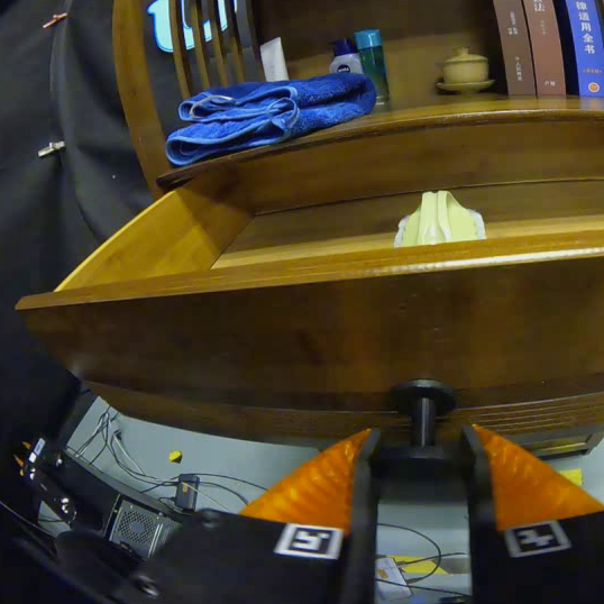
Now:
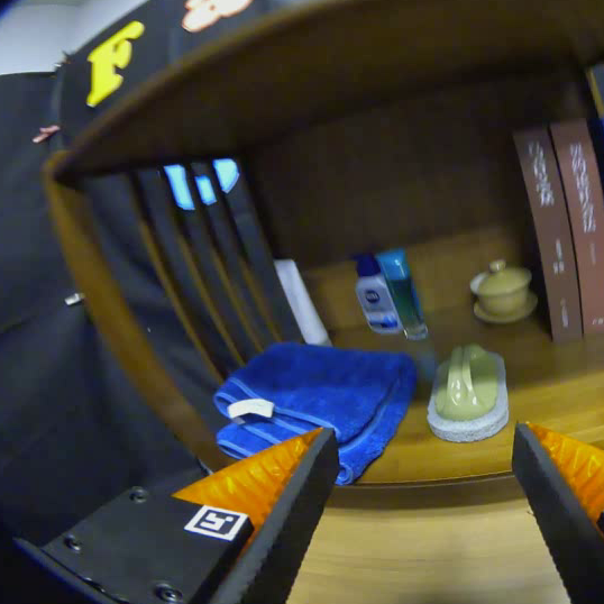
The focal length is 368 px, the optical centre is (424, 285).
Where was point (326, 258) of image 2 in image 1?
[306, 52]
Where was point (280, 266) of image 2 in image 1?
[265, 48]
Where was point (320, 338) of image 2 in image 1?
hidden
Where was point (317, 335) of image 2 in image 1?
hidden
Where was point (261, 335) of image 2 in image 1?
hidden
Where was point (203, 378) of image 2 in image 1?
hidden
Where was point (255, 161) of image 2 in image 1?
out of view
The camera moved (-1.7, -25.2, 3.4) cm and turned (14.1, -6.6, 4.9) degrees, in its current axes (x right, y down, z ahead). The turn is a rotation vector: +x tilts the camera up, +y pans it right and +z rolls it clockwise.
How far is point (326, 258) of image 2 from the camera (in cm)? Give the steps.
Match in image 1: (306, 52)
Lens distortion: too large to triangulate
Depth ≈ 56.4 cm
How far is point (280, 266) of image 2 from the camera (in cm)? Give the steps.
Match in image 1: (265, 48)
Lens distortion: too large to triangulate
Depth ≈ 49.4 cm
